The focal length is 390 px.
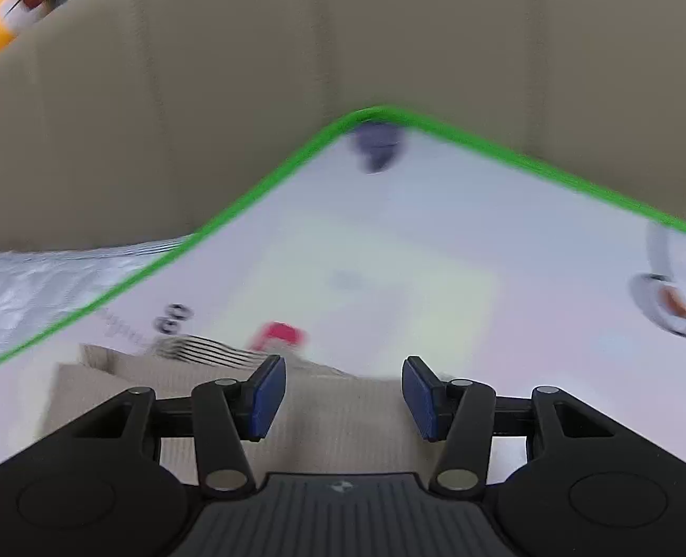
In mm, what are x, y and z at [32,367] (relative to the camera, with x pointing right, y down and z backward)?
(-298, 87, -283)

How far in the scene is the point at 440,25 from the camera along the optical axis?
26.7 cm

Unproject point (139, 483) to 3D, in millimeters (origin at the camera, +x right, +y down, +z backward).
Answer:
(-33, 33, -51)

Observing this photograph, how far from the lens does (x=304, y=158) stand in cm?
34.5

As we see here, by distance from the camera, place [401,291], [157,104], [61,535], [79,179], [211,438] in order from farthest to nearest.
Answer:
[79,179] > [157,104] > [401,291] > [211,438] > [61,535]

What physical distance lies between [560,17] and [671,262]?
231mm

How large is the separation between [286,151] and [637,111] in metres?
0.34

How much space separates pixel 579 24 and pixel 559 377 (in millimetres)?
286

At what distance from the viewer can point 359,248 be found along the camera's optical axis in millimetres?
326

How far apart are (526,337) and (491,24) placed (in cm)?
25.0

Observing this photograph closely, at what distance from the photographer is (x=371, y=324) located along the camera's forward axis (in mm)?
278

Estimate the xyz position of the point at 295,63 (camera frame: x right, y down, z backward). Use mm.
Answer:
(-42, -190, -309)

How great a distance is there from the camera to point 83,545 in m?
0.04

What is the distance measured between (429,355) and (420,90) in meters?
0.22

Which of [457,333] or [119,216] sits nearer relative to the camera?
[457,333]

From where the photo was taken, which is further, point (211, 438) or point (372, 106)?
point (372, 106)

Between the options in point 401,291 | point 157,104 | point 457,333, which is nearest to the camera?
point 457,333

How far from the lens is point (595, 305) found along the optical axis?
25.1cm

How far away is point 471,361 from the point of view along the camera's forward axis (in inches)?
9.51

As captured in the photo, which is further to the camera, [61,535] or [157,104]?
[157,104]

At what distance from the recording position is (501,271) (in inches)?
11.38

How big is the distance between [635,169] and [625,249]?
95 millimetres

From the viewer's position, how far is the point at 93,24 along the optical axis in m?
0.30
